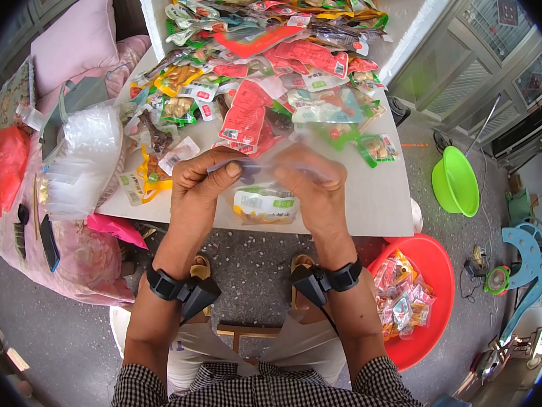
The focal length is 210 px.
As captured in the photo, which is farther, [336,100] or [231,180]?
[336,100]

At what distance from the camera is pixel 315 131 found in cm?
42.3

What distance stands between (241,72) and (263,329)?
33.95 inches

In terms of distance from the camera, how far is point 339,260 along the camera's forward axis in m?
0.25

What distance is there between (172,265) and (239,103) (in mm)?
310

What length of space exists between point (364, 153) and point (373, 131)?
90mm

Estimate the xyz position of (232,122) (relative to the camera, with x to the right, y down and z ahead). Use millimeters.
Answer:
(-73, -153, 367)

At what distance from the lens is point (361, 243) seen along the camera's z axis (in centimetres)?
87.6

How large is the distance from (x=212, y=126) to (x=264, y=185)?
22.6 cm

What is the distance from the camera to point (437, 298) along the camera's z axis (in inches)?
29.85

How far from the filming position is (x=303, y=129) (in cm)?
41.8

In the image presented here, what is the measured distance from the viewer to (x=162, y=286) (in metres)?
0.22

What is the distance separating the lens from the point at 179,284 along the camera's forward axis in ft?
0.77

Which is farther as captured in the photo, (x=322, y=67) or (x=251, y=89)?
(x=251, y=89)

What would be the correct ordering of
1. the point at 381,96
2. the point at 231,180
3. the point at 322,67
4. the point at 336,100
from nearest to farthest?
the point at 231,180, the point at 322,67, the point at 336,100, the point at 381,96

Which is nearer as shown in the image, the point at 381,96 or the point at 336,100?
the point at 336,100

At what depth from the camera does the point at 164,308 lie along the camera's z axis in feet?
0.73

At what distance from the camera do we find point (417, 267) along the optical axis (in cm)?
80.9

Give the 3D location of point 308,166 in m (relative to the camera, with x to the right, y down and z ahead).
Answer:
(0.039, -0.039, 0.215)

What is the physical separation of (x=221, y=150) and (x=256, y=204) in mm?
78

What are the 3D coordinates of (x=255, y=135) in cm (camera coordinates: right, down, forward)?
(-2.9, -12.5, 36.8)

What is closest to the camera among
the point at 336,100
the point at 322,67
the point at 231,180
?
the point at 231,180

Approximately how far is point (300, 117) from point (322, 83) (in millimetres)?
77
